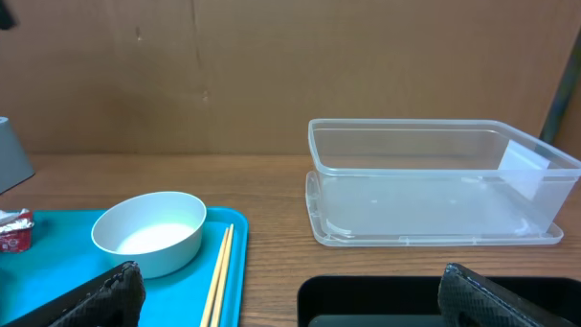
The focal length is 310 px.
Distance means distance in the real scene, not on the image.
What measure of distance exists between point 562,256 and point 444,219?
14.3 centimetres

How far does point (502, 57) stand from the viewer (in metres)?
0.55

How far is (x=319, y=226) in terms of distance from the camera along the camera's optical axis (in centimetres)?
41.5

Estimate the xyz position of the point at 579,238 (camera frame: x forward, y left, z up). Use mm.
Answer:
(399, -375, -97)

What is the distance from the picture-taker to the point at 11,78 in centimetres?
57.8

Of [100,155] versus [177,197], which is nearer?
[177,197]

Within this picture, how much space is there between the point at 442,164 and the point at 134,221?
0.48 meters

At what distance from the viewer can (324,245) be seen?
38.7 cm

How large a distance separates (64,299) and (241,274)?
0.27m

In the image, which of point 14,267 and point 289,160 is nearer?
point 14,267

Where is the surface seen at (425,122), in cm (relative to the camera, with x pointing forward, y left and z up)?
(49.6, -21.6, 6.6)

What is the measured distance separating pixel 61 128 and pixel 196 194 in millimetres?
357

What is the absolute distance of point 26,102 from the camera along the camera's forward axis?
1.964 ft

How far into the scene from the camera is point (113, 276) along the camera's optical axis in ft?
0.26

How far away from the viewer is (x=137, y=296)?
9.2 cm

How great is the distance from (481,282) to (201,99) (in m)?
0.58

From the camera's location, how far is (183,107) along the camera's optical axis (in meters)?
0.60

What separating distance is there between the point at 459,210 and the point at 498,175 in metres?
0.06

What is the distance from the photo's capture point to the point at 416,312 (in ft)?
0.94

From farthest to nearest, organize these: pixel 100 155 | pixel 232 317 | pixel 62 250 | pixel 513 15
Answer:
pixel 100 155
pixel 513 15
pixel 62 250
pixel 232 317

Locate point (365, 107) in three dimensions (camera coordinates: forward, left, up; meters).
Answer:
(0.597, -0.143, 0.106)

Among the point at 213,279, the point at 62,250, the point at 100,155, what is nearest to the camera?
the point at 213,279

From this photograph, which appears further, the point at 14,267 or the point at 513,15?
the point at 513,15
